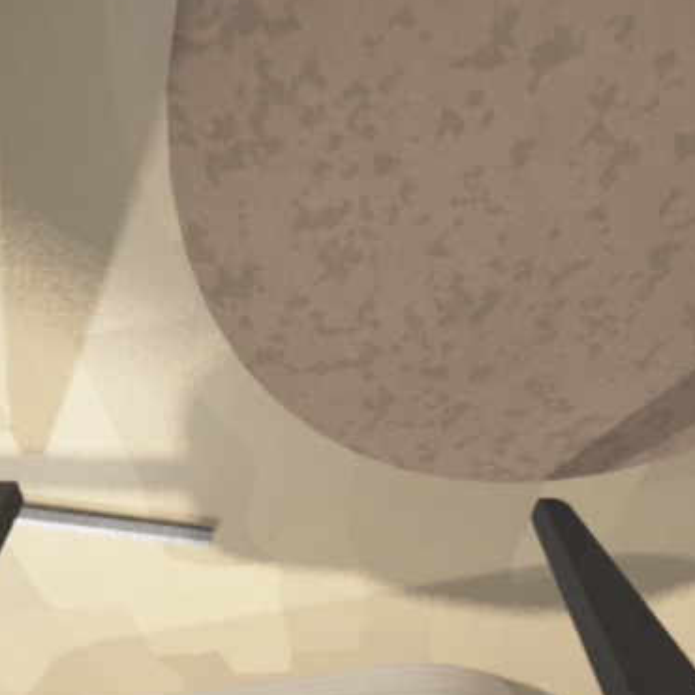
Question: Which way is the coaster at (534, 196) from the fingertips, left or right, and how far? Roughly is fine. Answer in a sentence.
Answer: To line the gripper up with the coaster, it needs to move 3cm right.

Question: I need the approach-axis distance from the fingertips to the surface at (545, 626). Roughly is fine. Answer in a sentence.
Answer: The along-axis distance from the fingertips to the surface at (545, 626) works out to 1cm.

Question: What direction, left or right, puts the gripper in line with the surface at (494, 647)? Answer in a sentence.
Answer: To reach the surface at (494, 647), the hand has to go right.

Question: How far forward until the jaws are level with the surface at (494, 647)? Roughly is fine. Answer in a sentence.
Answer: The fingertips would come level with the surface at (494, 647) after a forward move of 1cm.

Question: How far is the surface at (545, 626) displaced sideways from the gripper fingers? Roughly is fine. Answer in a sentence.
Answer: Laterally, the surface at (545, 626) lies away from the gripper tips by 7cm right.

